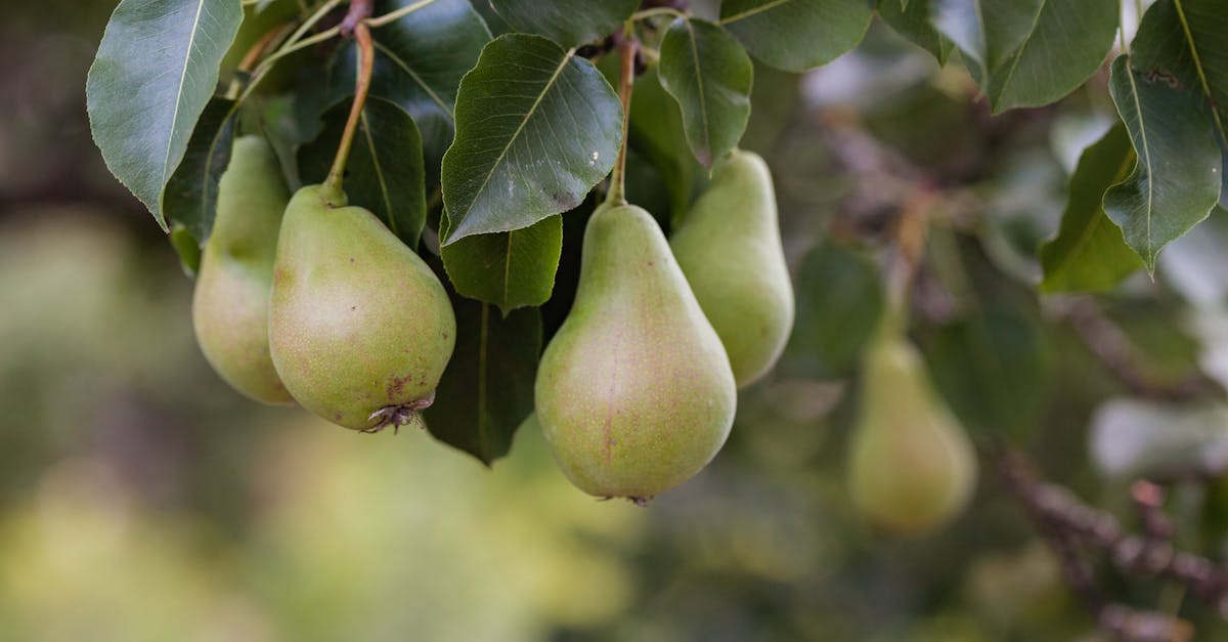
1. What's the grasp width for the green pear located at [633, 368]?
roughly 5.6 cm
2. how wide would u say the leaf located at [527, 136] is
roughly 4.8 cm
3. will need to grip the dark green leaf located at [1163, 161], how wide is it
roughly 3.6 cm
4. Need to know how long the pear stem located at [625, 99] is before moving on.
roughly 5.8 cm
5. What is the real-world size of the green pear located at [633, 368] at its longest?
roughly 8.8 cm
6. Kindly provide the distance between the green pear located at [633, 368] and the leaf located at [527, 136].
roughly 7.5 cm
